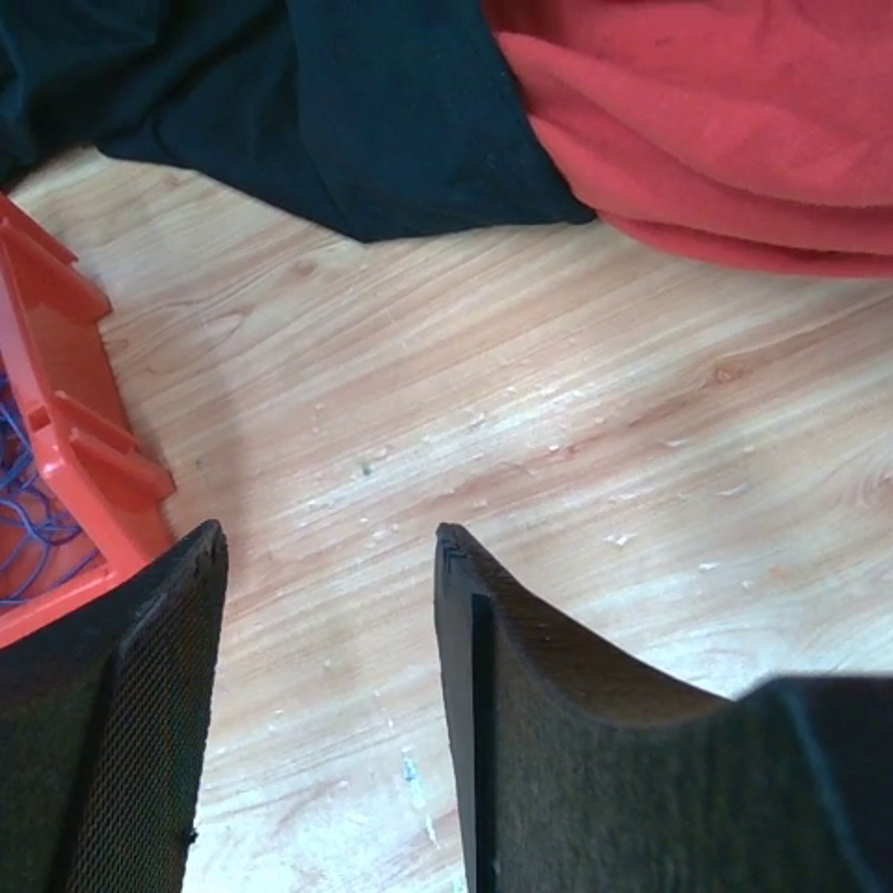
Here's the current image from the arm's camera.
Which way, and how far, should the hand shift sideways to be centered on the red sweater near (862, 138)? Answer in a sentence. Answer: I need to move sideways to line up with the red sweater near (862, 138), and the move is 0.105 m right.
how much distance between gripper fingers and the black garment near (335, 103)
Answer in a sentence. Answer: Right now, the black garment near (335, 103) is 0.179 m from the gripper tips.
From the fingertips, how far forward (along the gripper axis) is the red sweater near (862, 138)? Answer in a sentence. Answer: Along the tool axis, the red sweater near (862, 138) sits beyond the tool tip by 0.067 m.
